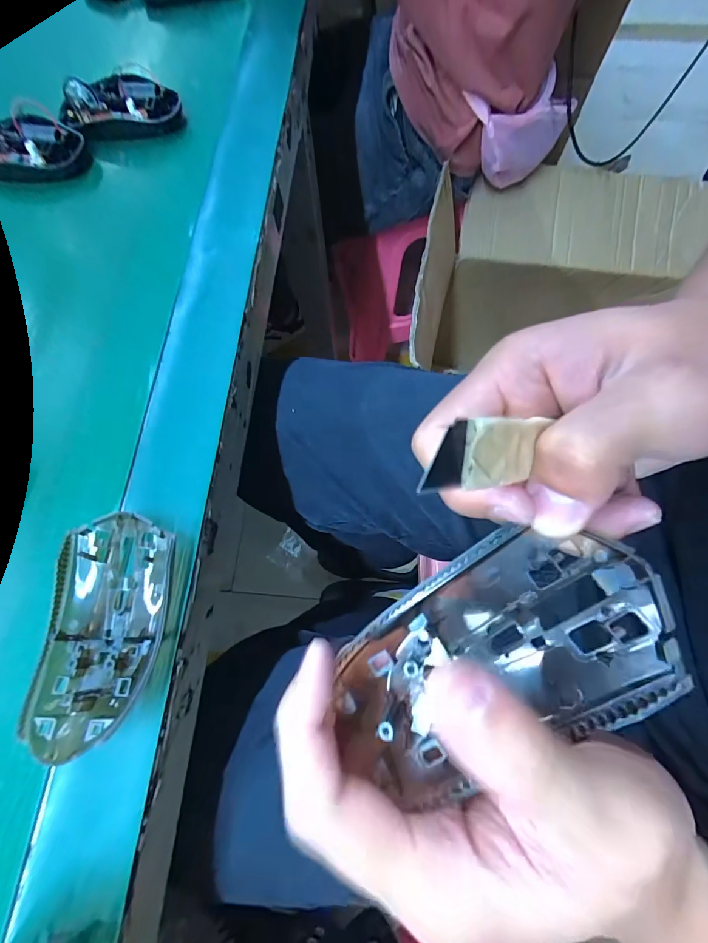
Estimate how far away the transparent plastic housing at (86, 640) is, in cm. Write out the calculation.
Edge pixels: (130, 512), (71, 761)
Actual span ≈ 13.6 cm
Span in pixels = √((130 − 71)² + (761 − 512)²) = 256 px
Focal length ≈ 380 px
Distance from the camera = focal length × actual span ÷ span in pixels = 380 × 13.6 ÷ 256 = 20.2 cm
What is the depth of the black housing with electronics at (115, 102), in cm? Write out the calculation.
Edge pixels: (60, 109), (182, 103)
Actual span ≈ 10.5 cm
Span in pixels = √((182 − 60)² + (109 − 103)²) = 122 px
Distance from the camera = focal length × actual span ÷ span in pixels = 380 × 10.5 ÷ 122 = 32.7 cm
